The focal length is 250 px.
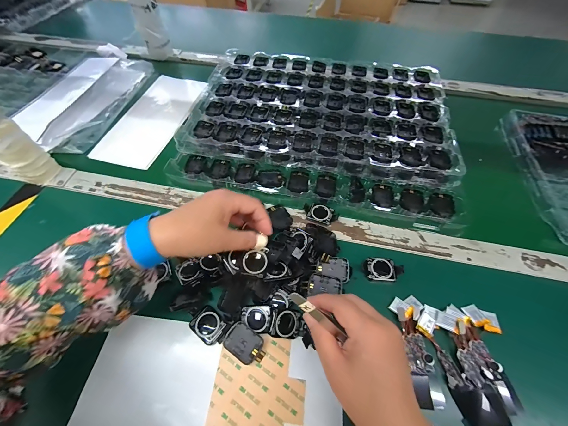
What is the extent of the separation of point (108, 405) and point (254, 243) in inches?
10.10

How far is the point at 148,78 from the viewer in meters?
0.62

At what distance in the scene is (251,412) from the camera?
0.857ft

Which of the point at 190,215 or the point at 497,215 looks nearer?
the point at 190,215

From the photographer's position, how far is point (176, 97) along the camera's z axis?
24.81 inches

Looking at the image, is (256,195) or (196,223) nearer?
(196,223)

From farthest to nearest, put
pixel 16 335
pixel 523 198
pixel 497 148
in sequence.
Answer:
1. pixel 497 148
2. pixel 523 198
3. pixel 16 335

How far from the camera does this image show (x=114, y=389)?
0.29 meters

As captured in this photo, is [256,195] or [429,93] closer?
[256,195]

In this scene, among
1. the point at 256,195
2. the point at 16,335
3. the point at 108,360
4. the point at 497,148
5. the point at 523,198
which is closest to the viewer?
the point at 16,335

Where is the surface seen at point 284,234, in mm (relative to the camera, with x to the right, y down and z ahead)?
(0, 31, 353)

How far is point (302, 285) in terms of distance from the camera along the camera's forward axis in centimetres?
31.1

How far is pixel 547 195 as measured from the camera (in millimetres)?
418

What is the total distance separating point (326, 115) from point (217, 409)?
48.2 cm

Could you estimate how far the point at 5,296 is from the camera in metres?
0.19

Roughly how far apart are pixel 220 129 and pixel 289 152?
13.8 cm

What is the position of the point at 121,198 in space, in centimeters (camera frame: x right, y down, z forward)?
(-27.3, -2.4, 41.5)

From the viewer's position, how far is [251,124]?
46.8 centimetres

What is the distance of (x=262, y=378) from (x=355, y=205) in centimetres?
27.1

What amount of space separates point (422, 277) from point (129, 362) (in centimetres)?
40.0

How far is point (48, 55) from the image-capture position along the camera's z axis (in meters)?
0.64

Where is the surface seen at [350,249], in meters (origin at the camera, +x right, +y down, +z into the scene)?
(0.097, 0.053, 0.359)

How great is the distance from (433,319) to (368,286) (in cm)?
8.2
